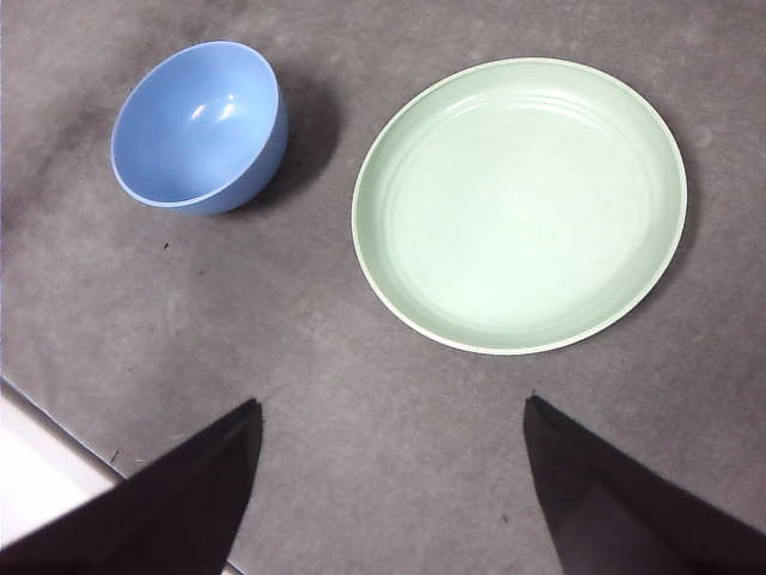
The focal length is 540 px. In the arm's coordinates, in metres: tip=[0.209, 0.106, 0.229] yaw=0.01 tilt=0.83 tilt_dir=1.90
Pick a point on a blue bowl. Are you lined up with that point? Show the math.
Blue bowl: at (200, 128)
Going straight down, the gripper lands at: (507, 479)
Offset right in the picture ≈ -0.217 m
Offset up in the picture ≈ 0.262 m
Picture right, in the arm's axes = (cos(yaw), sin(yaw)) = (cos(0.01), sin(0.01)) = (1.000, 0.010)
Picture up, in the arm's axes = (-sin(yaw), cos(yaw)) = (-0.010, 1.000)
Move = offset right × picture right + offset up × picture up = -0.217 × (1.000, 0.010) + 0.262 × (-0.010, 1.000) = (-0.220, 0.260) m
Target = tip + move = (0.209, 0.106) + (-0.220, 0.260) = (-0.011, 0.366) m
Distance to move = √((-0.220)² + 0.260²) = 0.341 m
Lined up (within 0.02 m)? 0.341 ≥ 0.02, so no
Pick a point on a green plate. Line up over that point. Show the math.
Green plate: at (520, 209)
Going straight down, the gripper lands at: (507, 479)
Offset right in the picture ≈ 0.022 m
Offset up in the picture ≈ 0.164 m
Picture right, in the arm's axes = (cos(yaw), sin(yaw)) = (cos(0.01), sin(0.01)) = (1.000, 0.010)
Picture up, in the arm's axes = (-sin(yaw), cos(yaw)) = (-0.010, 1.000)
Move = offset right × picture right + offset up × picture up = 0.022 × (1.000, 0.010) + 0.164 × (-0.010, 1.000) = (0.020, 0.164) m
Target = tip + move = (0.209, 0.106) + (0.020, 0.164) = (0.229, 0.270) m
Distance to move = √(0.020² + 0.164²) = 0.165 m
Lined up before moving (within 0.02 m)? 0.165 ≥ 0.02, so no
